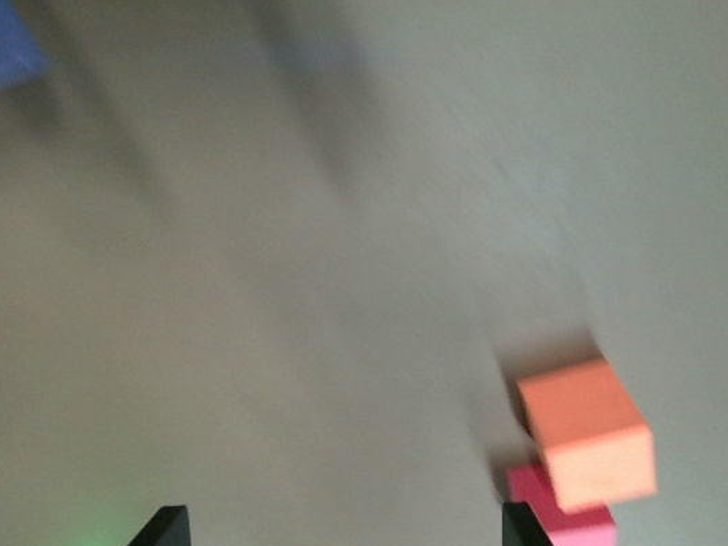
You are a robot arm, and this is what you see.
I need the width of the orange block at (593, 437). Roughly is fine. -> Somewhere near 0.06 m.
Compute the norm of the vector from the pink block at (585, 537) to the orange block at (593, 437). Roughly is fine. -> Straight line: 0.09 m.
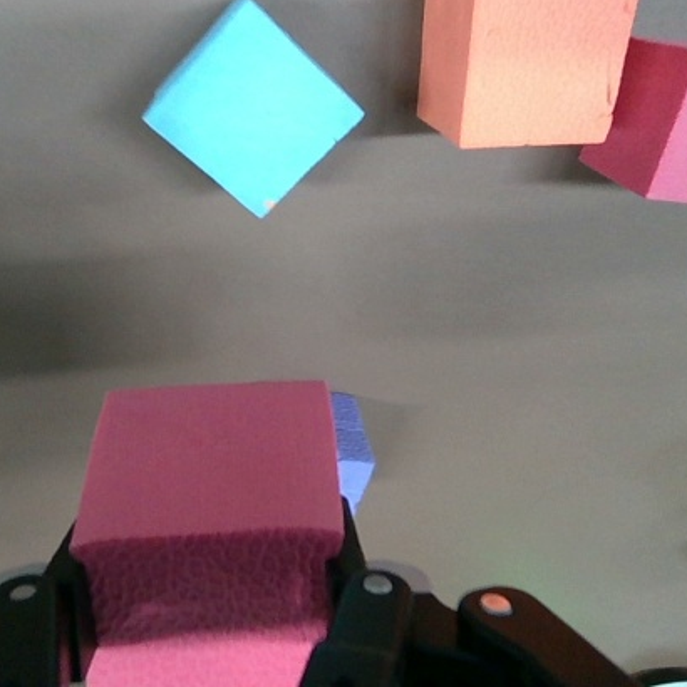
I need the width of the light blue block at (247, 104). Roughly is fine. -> Somewhere near 0.06 m.
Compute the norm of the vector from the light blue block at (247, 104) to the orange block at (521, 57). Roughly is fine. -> Straight line: 0.10 m.
